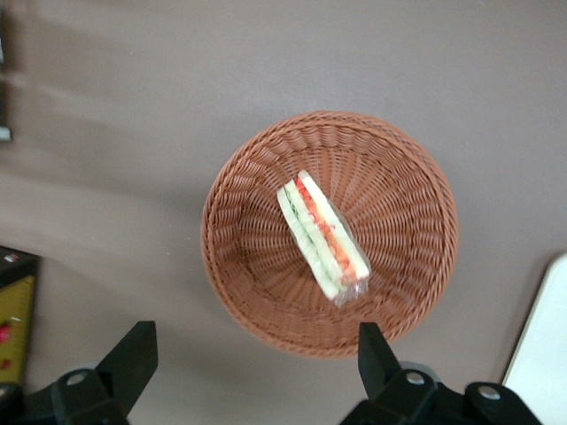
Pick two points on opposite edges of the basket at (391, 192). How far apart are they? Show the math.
True size ~ 29.1 cm
Edge pixels: (209, 276), (449, 189)
Size in pixels = sqrt((449 - 209)**2 + (276 - 189)**2) = 255 px
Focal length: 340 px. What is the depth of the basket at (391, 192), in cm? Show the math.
Depth = focal length * true size / size in pixels = 340 * 29.1 / 255 = 38.8 cm
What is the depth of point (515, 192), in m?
0.432
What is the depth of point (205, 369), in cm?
49.4
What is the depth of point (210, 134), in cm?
43.1
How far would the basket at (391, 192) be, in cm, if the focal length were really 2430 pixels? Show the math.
Depth = focal length * true size / size in pixels = 2430 * 29.1 / 255 = 277.3 cm
